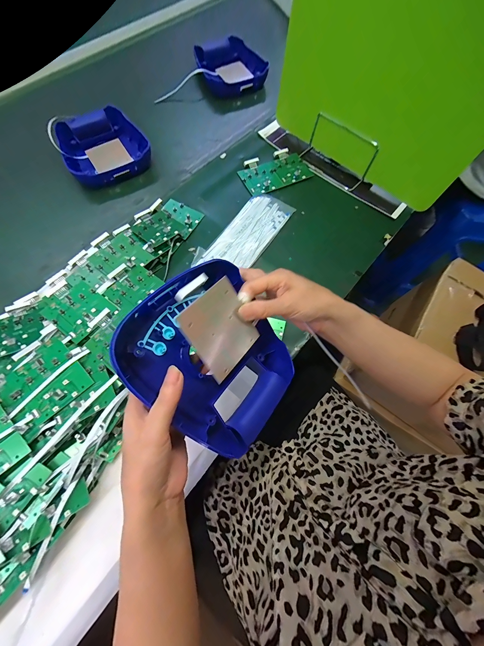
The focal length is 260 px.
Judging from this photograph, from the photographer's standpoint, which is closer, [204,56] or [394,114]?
[394,114]

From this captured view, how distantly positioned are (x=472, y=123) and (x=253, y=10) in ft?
4.47

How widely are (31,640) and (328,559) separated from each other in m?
0.34

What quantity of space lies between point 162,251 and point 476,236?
3.282ft

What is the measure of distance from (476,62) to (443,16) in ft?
0.23

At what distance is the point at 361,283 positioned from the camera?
1209 millimetres

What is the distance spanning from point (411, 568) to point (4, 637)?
1.462 ft

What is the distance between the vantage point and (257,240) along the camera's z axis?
50.0 centimetres

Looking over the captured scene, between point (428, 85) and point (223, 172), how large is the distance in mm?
379

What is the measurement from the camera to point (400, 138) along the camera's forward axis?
16.56 inches

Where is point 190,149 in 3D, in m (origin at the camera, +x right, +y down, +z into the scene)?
(-0.123, -0.417, 0.620)

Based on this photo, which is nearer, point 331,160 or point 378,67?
point 378,67

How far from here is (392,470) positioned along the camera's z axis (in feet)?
1.05

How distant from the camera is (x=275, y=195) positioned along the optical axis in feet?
1.83

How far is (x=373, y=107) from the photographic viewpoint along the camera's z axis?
1.409 ft

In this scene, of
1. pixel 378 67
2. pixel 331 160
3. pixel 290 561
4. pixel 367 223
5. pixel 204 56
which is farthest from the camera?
pixel 204 56

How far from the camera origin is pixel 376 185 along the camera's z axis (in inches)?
22.16

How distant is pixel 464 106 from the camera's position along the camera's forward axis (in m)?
0.28

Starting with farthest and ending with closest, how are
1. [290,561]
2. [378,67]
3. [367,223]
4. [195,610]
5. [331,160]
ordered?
[331,160] → [367,223] → [378,67] → [290,561] → [195,610]

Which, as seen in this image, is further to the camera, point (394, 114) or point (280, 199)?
point (280, 199)

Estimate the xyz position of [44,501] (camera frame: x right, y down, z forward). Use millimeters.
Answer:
(-233, 211, 304)

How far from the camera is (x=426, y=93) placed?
0.31 m

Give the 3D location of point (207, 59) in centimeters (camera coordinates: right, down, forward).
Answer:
(-10.1, -76.2, 74.4)
